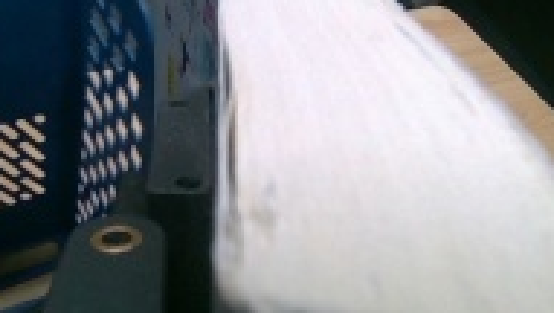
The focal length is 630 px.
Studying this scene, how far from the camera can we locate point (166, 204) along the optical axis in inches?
3.32

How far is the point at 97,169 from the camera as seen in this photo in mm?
354

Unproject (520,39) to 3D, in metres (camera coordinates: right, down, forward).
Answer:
(0.613, -0.303, 1.658)

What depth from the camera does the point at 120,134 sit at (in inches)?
11.96

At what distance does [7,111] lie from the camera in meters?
0.34

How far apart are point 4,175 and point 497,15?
1564mm

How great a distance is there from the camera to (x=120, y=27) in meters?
0.27

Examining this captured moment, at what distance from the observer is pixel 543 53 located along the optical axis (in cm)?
160.4

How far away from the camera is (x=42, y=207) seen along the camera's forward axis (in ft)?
1.41

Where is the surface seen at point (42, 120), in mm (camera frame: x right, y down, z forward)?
(-141, -22, 363)

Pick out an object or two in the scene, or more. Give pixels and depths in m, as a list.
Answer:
- perforated side wall (97, 117): 0.328 m

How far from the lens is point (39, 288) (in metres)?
0.44
